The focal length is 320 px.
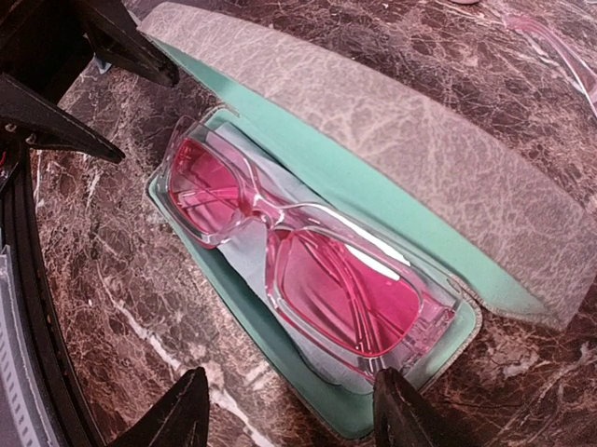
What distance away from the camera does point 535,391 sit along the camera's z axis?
8.5cm

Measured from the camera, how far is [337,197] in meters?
0.12

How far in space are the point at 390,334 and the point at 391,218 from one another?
0.04 m

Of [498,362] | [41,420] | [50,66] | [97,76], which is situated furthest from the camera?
[97,76]

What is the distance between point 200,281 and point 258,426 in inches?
2.90

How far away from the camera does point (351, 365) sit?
0.11 meters

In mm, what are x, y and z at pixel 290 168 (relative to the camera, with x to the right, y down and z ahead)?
(0, -23, 127)

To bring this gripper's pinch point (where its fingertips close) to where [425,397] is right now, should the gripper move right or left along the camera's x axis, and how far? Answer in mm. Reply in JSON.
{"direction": "right", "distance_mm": 51}

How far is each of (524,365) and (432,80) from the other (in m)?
0.14

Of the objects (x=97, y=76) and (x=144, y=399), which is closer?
(x=144, y=399)

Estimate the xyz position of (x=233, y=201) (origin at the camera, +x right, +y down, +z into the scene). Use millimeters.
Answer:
(-23, -9, 130)

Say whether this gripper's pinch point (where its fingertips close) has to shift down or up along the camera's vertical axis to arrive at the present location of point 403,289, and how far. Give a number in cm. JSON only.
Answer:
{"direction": "up", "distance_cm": 3.0}

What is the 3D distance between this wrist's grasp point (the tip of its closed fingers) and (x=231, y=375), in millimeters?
47

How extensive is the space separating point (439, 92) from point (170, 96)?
7.06 inches

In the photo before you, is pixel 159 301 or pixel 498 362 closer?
pixel 498 362

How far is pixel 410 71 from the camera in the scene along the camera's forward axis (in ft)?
0.48

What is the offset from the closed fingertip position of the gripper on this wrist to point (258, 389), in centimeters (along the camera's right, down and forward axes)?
(-1.4, 1.9, 3.0)

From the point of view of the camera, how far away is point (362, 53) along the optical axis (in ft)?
0.53

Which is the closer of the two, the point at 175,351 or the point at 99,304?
the point at 175,351

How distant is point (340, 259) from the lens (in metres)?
0.12

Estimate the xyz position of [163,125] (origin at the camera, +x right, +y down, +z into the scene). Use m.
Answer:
(-0.086, -0.068, 0.201)

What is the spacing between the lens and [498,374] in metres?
0.09

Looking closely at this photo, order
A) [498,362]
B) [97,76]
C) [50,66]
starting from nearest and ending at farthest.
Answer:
1. [498,362]
2. [50,66]
3. [97,76]

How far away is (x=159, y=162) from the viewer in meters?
0.19

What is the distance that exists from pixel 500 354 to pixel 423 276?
4.8 centimetres

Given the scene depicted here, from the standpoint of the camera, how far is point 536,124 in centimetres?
11.6

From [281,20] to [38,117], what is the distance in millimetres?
171
